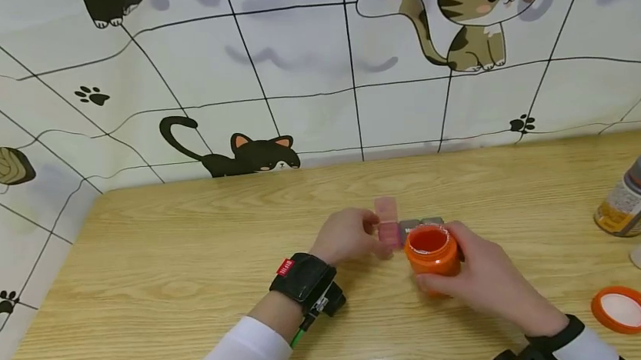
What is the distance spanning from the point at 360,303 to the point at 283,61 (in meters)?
0.338

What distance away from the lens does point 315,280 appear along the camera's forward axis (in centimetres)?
35.2

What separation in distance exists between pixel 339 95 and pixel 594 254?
381 mm

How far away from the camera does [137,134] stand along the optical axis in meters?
0.547

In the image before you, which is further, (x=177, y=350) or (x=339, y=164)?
(x=339, y=164)

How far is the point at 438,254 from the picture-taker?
35.5cm

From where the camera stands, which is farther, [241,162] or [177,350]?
[241,162]

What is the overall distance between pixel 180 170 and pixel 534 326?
1.844ft

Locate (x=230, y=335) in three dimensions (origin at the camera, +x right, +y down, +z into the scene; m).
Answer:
(-0.083, 0.159, 0.322)

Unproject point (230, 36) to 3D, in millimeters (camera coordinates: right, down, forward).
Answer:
(-101, -178, 433)

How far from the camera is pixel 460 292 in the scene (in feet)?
1.087

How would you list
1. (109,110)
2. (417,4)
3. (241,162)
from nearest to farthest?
(417,4), (109,110), (241,162)

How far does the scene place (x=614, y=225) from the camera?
1.395 feet

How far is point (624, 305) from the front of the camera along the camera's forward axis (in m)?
0.363

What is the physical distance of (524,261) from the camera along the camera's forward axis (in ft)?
1.407

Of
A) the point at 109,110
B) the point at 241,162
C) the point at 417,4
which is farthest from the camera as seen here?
the point at 241,162

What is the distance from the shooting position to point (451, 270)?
0.364 meters

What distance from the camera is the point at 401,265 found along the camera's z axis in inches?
18.01

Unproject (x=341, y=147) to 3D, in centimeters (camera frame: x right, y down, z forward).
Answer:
(3.3, -5.5, 57.1)

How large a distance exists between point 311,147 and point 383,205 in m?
0.166

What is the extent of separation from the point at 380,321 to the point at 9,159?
54.5 centimetres

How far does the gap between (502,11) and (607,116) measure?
25.0 cm
